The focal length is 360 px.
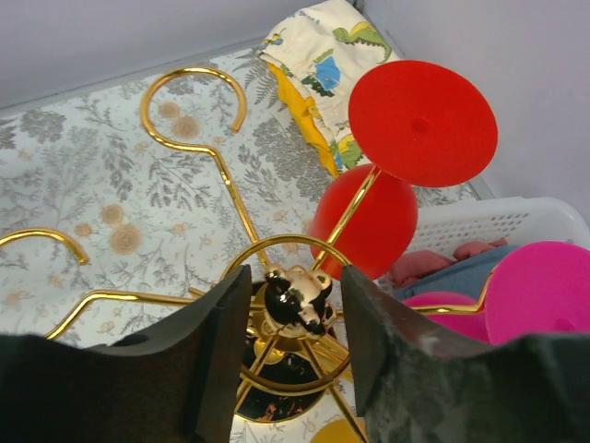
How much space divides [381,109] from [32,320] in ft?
1.479

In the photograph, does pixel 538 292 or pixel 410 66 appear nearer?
pixel 538 292

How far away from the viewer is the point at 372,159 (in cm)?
16.4

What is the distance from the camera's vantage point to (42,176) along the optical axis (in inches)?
18.72

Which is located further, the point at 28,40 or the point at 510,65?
the point at 28,40

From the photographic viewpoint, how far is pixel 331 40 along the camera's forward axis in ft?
1.717

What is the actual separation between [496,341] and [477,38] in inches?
17.63

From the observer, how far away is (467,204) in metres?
0.395

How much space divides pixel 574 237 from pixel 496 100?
19.6 cm

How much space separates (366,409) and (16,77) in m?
0.661

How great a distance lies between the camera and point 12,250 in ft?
1.433

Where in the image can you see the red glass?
[369, 221]

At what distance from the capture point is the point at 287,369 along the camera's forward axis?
0.397 meters

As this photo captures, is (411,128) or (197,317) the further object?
(411,128)

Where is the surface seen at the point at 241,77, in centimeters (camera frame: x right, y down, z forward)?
(-9.0, -23.3, 56.4)

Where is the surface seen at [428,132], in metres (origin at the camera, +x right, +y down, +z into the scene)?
(0.062, -0.045, 0.172)

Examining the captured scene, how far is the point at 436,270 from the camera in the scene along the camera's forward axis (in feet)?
1.414

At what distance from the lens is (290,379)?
394 mm
